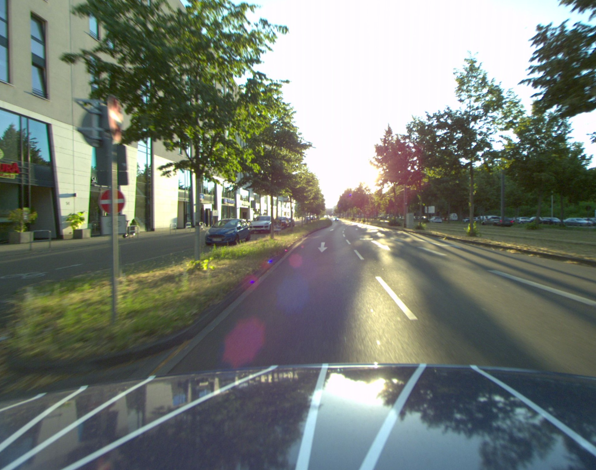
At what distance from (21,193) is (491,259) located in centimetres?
2289

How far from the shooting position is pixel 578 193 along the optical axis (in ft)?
104

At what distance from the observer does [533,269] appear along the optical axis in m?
7.78

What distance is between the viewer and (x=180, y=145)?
6.57m

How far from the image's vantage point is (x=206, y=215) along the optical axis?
3929 centimetres

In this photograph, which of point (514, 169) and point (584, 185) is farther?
point (584, 185)

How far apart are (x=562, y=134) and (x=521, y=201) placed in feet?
72.1

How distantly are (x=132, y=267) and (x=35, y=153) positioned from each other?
12.7 metres

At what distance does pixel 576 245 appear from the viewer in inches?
500

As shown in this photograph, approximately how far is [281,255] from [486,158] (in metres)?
12.3

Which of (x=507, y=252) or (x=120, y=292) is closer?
(x=120, y=292)

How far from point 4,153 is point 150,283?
54.1ft

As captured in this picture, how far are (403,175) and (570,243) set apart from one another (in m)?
13.6

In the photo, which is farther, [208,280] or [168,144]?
[208,280]

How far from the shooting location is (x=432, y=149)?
16171 millimetres

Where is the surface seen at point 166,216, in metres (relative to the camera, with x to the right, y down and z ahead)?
(-12.92, -1.98, 30.34)

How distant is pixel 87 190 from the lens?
20882mm

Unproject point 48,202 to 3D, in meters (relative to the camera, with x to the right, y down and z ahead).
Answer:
(-15.23, -2.07, 19.48)

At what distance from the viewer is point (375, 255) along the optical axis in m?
11.6

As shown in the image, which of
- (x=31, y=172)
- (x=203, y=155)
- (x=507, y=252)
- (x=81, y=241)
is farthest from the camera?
(x=81, y=241)

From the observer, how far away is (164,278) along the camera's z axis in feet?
25.0

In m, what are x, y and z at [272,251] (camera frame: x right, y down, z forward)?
(-0.88, 0.62, 11.24)

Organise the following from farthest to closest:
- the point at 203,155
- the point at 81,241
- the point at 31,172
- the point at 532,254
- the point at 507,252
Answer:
the point at 81,241 > the point at 31,172 > the point at 507,252 > the point at 532,254 > the point at 203,155
